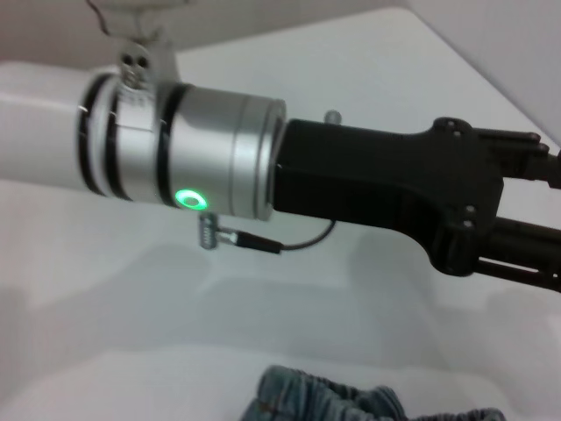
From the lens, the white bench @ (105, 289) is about 40.1 centimetres away.
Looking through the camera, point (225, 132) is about 23.2 centimetres away.
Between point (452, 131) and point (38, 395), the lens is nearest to point (452, 131).
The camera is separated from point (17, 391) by 35.1 centimetres.
